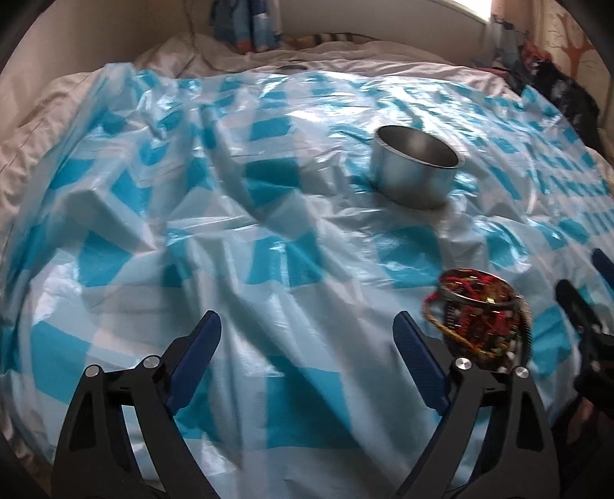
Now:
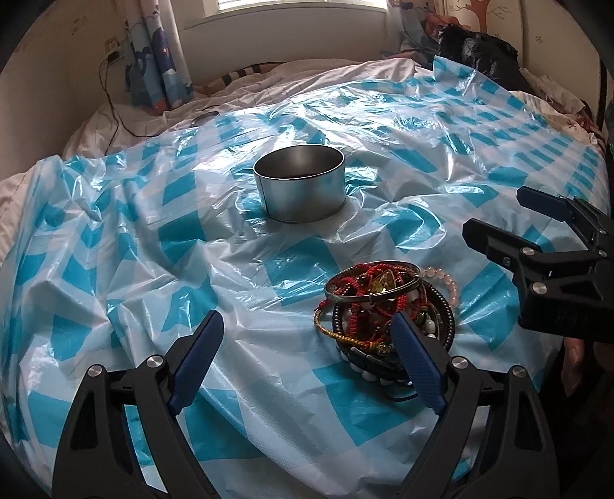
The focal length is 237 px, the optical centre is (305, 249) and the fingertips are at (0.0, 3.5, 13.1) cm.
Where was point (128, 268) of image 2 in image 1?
[201, 197]
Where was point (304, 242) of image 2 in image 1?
[414, 228]
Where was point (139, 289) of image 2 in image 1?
[212, 225]
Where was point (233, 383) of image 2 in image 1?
[340, 365]
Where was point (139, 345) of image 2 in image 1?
[210, 293]
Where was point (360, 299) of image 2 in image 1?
[474, 304]
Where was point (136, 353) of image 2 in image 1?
[206, 302]
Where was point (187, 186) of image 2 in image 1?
[281, 129]
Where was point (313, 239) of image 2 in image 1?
[424, 228]
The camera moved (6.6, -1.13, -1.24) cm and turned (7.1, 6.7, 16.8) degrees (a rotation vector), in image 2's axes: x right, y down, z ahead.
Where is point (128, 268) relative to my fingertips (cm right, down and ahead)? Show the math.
Same point in image 1: (201, 197)
Lens distortion: too large to triangulate
Depth by eye: about 20.4 cm
Right of the camera: about -19.2 cm
Down from the camera: about 2.0 cm
From the fingertips = (right, down, depth) - fingertips = (-19.2, 2.0, 20.4) - (0.0, 3.5, 13.1) = (-19.2, -1.5, 7.3) cm
Between the fingers? no
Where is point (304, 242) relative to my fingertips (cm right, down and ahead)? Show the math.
Same point in image 1: (414, 228)
Lens distortion: too large to triangulate
Depth by eye: about 20.8 cm
Right of the camera = (x - centre x) * depth / focal length = (304 - 305) * 20.8 / 237 = -0.1 cm
Down from the camera = (y - centre y) * depth / focal length = (242 - 249) * 20.8 / 237 = -0.6 cm
From the fingertips = (right, down, depth) - fingertips = (-0.1, -0.6, 20.8) - (0.0, 3.5, 13.1) = (-0.1, -4.1, 7.7) cm
Between the fingers? no
